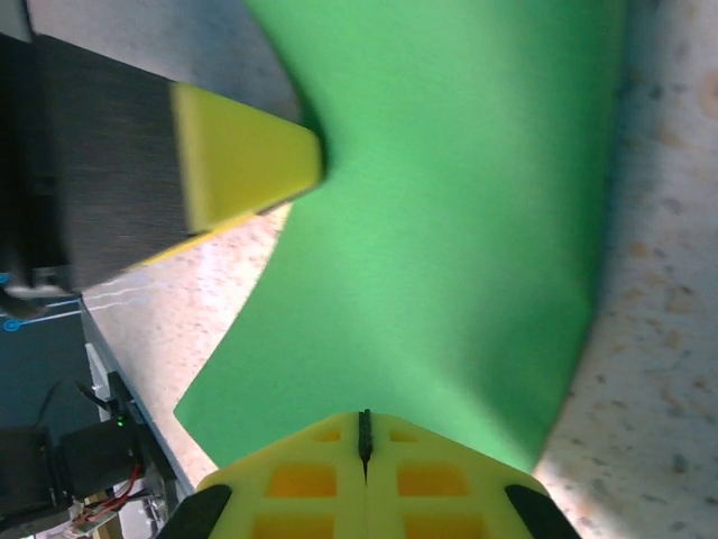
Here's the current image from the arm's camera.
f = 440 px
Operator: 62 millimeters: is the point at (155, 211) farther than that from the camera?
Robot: Yes.
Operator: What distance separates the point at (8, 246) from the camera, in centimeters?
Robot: 10.9 centimeters.
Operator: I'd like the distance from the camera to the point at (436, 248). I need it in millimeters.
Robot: 101 millimeters.
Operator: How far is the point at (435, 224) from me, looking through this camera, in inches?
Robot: 3.9 inches.
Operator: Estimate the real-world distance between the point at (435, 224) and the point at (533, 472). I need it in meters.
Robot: 0.057 meters.
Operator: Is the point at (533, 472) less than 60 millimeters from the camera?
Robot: No.
